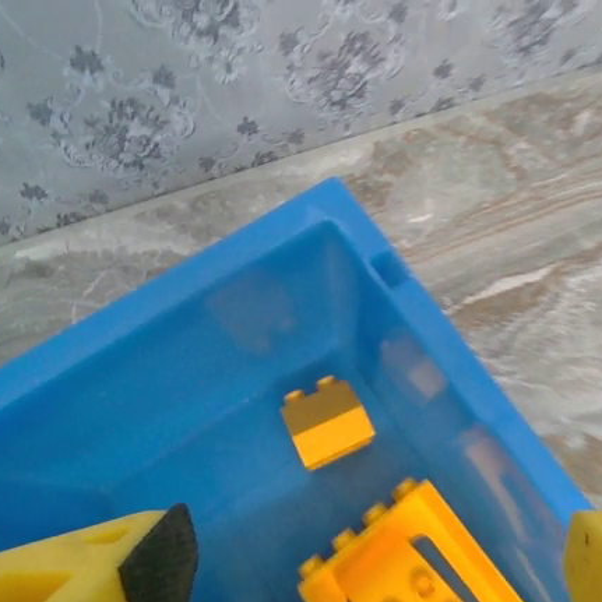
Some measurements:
Question: A scan reads the image's pixels row by row starting from the top. Which does it reach first, the small orange brick at (327, 423) or the orange legos at (422, 601)?
Answer: the small orange brick

Question: Suppose a robot labels objects in order along a horizontal pass, and the small orange brick at (327, 423) gets a later label than the orange legos at (422, 601). Did it start at the left or right?
Answer: right

Question: With x increasing to the right across the image, is the x-coordinate of the orange legos at (422, 601) less than that of the small orange brick at (327, 423)?
Answer: no

